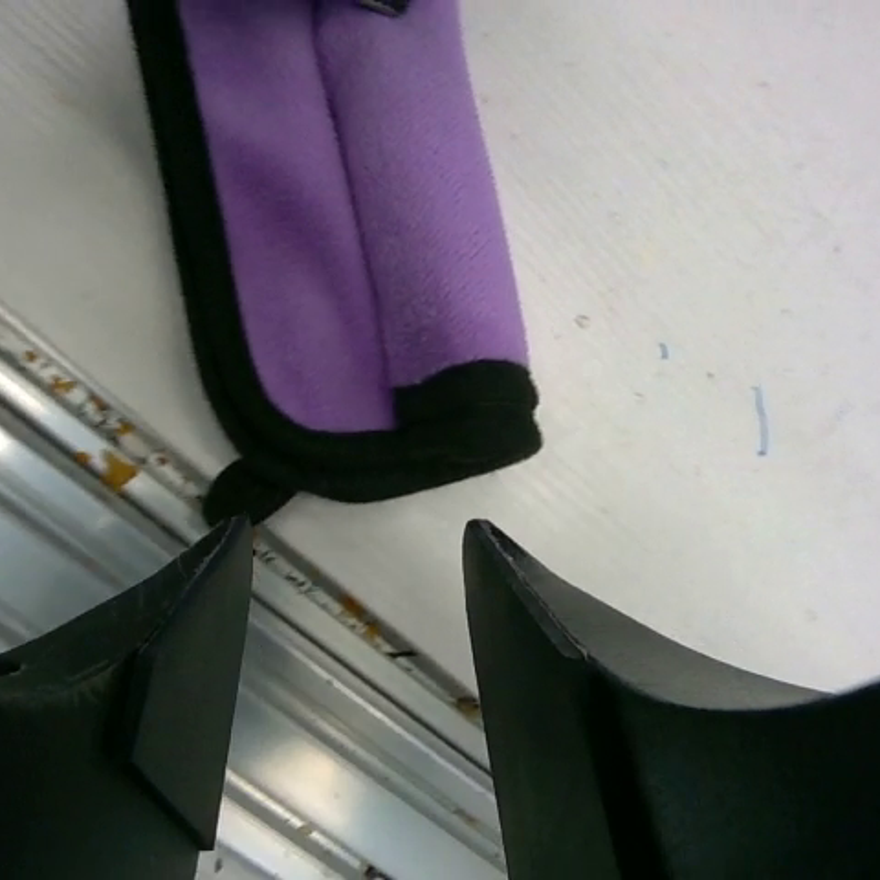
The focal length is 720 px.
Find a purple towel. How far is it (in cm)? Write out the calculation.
Position in the image: (358, 220)
Opposite edges: (176, 262), (498, 212)
Span in pixels = √((498 − 176)² + (262 − 212)²) = 326 px
Actual span ≈ 8.9 cm
Distance from the camera = focal length × actual span / span in pixels = 720 × 8.9 / 326 = 19.7 cm
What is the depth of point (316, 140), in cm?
18.9
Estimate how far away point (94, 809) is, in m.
0.065
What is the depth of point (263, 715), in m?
0.218
